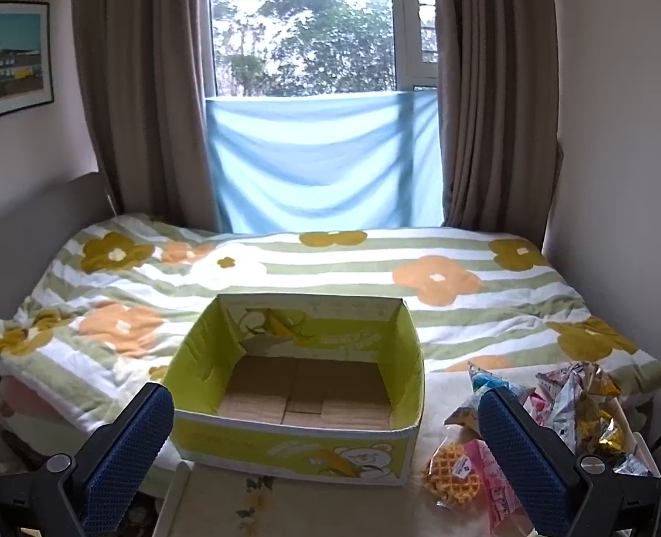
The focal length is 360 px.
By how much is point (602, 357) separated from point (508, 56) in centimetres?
120.3

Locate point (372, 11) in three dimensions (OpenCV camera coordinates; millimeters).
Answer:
(193, -1166, 1322)

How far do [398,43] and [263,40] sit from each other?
605 mm

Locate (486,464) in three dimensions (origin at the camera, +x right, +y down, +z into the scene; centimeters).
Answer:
(17.8, 22.0, 33.7)

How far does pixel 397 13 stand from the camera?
129.5 centimetres

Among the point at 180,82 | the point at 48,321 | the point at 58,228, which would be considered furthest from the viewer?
the point at 180,82

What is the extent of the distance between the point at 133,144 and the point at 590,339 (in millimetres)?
1881

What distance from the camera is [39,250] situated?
1.05m

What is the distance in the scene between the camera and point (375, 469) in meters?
0.35

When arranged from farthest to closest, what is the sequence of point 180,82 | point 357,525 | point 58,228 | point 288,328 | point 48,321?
point 180,82 → point 58,228 → point 48,321 → point 288,328 → point 357,525

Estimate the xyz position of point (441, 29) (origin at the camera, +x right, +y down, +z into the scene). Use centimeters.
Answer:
(43.9, -95.1, 115.3)

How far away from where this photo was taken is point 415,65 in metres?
1.41

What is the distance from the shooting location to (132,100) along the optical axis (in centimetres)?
133.0

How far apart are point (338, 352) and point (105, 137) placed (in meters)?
1.52

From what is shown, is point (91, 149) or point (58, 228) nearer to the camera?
point (58, 228)

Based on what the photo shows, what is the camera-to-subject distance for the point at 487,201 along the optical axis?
1486 millimetres

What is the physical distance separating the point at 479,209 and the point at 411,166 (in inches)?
14.67

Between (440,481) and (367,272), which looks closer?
(440,481)

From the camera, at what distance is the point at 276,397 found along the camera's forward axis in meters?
0.52

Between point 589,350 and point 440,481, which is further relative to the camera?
point 589,350

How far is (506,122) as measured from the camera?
1.32 meters

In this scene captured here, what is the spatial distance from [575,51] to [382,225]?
1231mm

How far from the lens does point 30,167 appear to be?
1.05 metres
